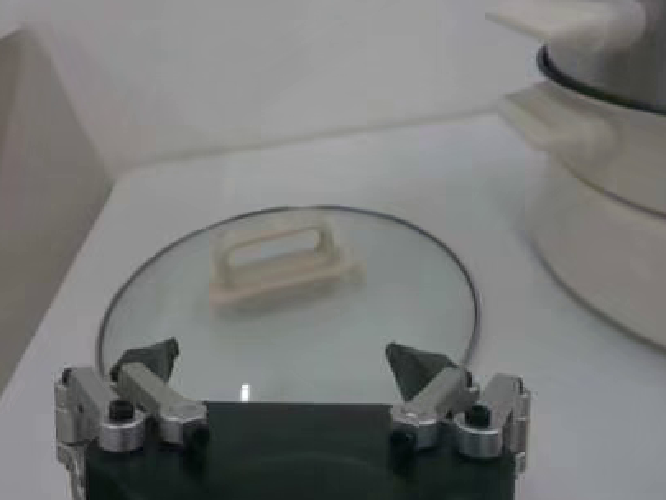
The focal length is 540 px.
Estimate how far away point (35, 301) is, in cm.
81.1
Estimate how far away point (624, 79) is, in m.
0.28
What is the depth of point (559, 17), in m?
0.27
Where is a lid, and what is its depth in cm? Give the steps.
Position in the image: (285, 291)
Edges: (112, 304), (477, 304)
Span in pixels = 477 - 112 = 365 px
True span: about 28.4 cm
Distance from the camera = focal length * true span / span in pixels = 540 * 28.4 / 365 = 42.0 cm
